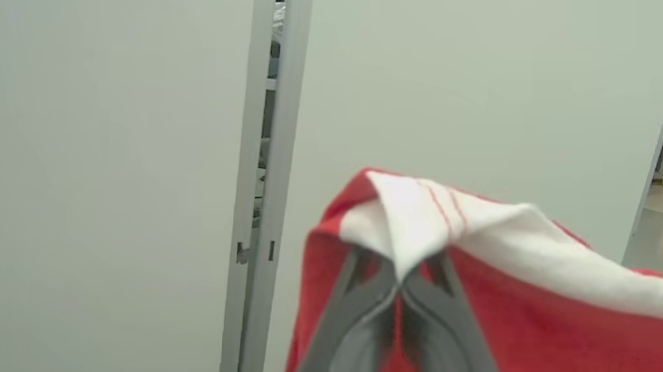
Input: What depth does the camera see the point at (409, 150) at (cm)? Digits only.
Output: 88.2
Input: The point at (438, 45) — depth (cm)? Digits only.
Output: 85.0
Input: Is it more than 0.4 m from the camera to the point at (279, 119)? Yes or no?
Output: yes
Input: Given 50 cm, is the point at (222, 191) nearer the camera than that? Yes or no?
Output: no
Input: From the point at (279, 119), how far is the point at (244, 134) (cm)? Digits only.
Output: 5.8
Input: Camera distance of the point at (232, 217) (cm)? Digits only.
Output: 76.8
